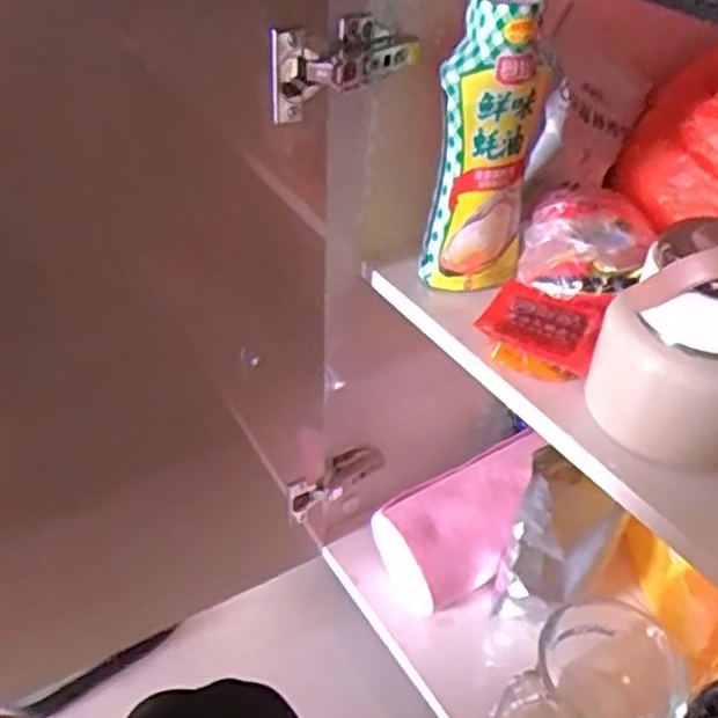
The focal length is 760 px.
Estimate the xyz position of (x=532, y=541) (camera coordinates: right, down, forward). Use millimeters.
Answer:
(159, 168, 700)

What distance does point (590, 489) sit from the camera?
0.67 metres

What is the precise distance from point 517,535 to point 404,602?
161 millimetres

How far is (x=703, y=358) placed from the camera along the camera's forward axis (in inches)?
17.70

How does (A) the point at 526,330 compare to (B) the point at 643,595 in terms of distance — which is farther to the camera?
(B) the point at 643,595

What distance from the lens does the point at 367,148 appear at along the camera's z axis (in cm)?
66.0

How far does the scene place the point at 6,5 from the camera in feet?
1.91

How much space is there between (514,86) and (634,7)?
0.783ft

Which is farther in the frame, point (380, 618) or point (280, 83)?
point (380, 618)

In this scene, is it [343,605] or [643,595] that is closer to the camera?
[643,595]

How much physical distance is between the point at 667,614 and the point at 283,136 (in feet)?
2.05

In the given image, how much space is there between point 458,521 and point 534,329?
29.4cm

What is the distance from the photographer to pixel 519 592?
2.488ft

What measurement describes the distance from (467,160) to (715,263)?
222 mm

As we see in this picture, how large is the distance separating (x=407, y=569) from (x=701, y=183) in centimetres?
45.7

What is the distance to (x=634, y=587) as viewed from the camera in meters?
0.81

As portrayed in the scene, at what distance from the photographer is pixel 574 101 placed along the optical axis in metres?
0.66

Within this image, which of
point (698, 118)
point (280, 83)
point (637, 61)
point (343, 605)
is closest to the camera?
point (280, 83)

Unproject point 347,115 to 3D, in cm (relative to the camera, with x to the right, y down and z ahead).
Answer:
(-0.9, -20.4, 63.6)

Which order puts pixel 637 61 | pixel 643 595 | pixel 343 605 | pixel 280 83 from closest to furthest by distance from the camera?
pixel 280 83, pixel 637 61, pixel 643 595, pixel 343 605

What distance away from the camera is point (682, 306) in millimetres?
435

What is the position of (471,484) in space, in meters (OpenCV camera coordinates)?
(0.123, 0.137, 0.833)

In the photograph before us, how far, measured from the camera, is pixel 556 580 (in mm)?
738
